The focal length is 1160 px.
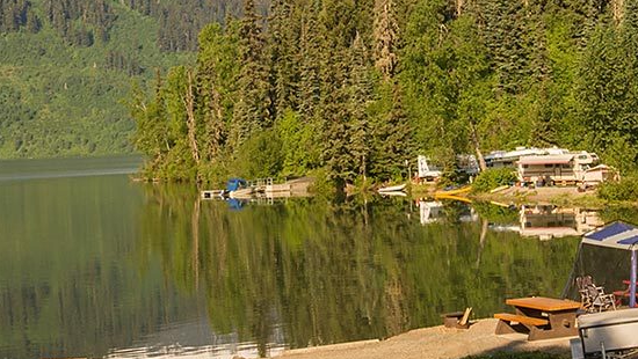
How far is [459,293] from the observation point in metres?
44.8

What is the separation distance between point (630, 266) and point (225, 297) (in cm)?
2244

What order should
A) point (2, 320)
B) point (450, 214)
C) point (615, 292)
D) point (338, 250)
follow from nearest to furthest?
point (615, 292) < point (2, 320) < point (338, 250) < point (450, 214)

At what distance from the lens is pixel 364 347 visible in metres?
30.1

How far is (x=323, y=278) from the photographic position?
52.4 meters

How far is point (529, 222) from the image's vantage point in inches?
2766

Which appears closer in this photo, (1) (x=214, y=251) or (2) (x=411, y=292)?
(2) (x=411, y=292)

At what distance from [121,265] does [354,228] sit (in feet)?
51.3

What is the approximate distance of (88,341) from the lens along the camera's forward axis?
1663 inches

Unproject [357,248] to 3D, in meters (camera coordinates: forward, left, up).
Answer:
(62.01, -2.08, -3.66)

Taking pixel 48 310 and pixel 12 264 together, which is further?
pixel 12 264

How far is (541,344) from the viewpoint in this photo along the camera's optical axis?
26.0 meters

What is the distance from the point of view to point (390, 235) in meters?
66.9

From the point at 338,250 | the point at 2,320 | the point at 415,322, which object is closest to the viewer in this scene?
the point at 415,322

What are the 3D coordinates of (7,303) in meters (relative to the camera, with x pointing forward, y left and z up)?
(52.45, 13.81, -5.51)

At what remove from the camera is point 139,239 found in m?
77.5

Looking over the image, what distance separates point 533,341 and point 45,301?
31280mm

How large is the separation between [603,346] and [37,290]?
40186mm

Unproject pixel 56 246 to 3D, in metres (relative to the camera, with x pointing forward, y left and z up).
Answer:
(76.58, 17.08, -4.31)

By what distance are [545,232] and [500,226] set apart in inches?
198

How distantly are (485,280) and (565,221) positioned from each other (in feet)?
79.2

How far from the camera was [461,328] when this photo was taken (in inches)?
1259
